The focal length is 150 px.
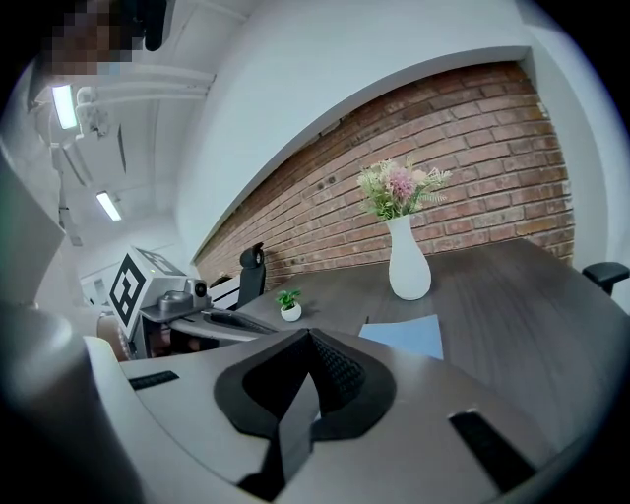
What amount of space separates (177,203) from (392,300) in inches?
147.24

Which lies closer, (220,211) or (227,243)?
(220,211)

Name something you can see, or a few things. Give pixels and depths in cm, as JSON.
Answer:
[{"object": "blue book", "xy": [406, 336], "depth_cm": 21.7}]

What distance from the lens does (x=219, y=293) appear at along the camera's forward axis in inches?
45.91

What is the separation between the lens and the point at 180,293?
128 millimetres

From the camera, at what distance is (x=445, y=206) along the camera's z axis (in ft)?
1.438

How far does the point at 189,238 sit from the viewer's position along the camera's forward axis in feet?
7.503

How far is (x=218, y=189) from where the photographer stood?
1.120 m

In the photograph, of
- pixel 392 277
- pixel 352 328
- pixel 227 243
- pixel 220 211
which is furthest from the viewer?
pixel 227 243

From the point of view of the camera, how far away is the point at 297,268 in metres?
1.000

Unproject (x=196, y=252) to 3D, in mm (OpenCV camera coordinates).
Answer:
(-2038, -20, 2219)

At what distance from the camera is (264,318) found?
0.504 metres

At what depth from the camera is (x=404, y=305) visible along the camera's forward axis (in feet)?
1.026

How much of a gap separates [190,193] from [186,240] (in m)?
1.368

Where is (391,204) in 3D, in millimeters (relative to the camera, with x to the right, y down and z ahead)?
(149, -94, 258)

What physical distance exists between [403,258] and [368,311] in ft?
0.509

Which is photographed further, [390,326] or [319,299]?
[319,299]

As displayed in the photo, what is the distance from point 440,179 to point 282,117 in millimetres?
751
